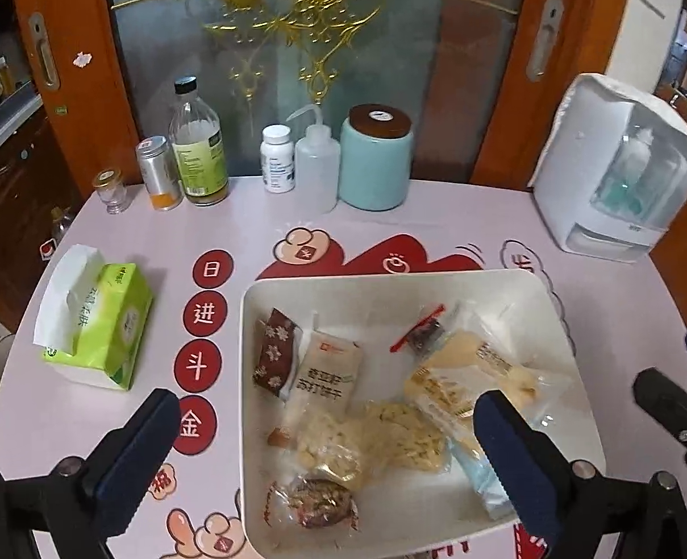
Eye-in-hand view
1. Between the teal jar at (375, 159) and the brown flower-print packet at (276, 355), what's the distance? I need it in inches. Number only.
11.1
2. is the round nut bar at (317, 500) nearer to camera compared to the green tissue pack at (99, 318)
Yes.
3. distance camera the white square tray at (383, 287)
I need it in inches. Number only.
13.4
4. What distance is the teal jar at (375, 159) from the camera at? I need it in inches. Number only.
17.5
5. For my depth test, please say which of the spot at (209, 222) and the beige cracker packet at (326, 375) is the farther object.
spot at (209, 222)
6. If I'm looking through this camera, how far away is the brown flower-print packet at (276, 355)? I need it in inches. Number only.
12.7
